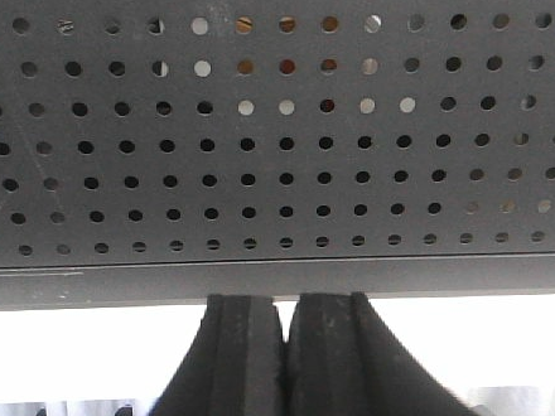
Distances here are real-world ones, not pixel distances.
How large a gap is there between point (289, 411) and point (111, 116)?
18.2 cm

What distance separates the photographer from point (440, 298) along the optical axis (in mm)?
290

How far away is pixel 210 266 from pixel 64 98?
94mm

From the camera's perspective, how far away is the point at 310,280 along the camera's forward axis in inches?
11.19

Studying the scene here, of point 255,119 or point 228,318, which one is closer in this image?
point 228,318

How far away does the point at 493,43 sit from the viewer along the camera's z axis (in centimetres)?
23.2

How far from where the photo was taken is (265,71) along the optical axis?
0.234 meters

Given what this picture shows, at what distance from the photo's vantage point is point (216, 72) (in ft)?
0.771

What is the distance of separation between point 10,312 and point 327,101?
0.556 ft

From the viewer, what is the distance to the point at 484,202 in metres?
0.265

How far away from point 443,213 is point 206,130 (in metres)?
0.107

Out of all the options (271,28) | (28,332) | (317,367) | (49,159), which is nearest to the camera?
(317,367)

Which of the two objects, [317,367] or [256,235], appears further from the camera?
[256,235]

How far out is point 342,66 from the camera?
234 millimetres

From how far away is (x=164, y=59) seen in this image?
0.232m

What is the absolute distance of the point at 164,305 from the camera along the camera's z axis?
28.7 centimetres

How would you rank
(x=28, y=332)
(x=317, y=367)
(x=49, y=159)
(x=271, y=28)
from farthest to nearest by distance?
(x=28, y=332)
(x=49, y=159)
(x=271, y=28)
(x=317, y=367)

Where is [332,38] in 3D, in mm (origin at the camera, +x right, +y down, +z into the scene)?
(20, -63, 229)

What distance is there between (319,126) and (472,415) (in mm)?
176

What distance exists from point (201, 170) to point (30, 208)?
7.2cm

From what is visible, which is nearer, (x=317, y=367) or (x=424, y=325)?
(x=317, y=367)

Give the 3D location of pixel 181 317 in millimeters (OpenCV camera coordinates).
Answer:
(-43, 49, 284)

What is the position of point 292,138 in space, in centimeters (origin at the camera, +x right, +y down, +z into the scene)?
(0.6, -2.8, 24.8)
